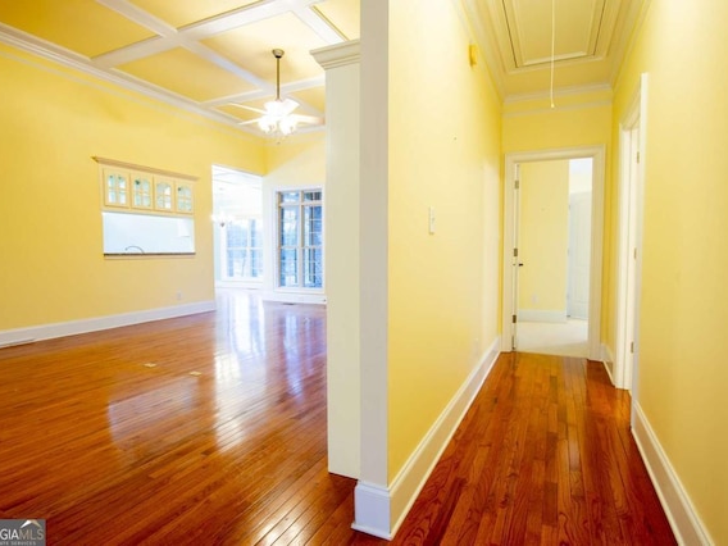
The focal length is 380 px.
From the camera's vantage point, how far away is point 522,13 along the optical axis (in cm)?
263

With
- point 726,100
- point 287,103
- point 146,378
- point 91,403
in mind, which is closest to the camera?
point 726,100

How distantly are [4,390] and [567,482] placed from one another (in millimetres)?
3862

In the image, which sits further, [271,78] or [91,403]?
[271,78]

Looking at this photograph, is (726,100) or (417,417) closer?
(726,100)

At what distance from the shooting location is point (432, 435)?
191 centimetres

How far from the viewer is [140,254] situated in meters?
5.66

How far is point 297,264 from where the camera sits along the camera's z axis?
8008 millimetres

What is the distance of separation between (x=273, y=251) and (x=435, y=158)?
6.58 meters

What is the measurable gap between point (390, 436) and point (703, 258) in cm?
131

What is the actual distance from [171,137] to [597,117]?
19.0 ft

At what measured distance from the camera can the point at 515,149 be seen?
3.95 m

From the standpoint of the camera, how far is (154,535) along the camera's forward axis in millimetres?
1444

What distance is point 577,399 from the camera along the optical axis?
8.98 ft

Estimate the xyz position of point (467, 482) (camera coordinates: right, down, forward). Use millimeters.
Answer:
(485, 981, 1761)

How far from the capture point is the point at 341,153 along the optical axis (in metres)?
1.72

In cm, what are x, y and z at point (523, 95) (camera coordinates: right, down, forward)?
(165, -183, 386)

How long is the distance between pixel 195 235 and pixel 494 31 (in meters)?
5.45

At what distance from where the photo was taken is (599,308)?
12.2 ft

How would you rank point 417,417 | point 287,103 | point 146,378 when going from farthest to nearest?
point 287,103 > point 146,378 > point 417,417

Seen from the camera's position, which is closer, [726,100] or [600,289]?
[726,100]

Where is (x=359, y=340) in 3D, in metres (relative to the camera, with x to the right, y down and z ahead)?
(-0.02, 0.28, 1.59)

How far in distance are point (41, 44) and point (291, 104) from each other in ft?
8.96
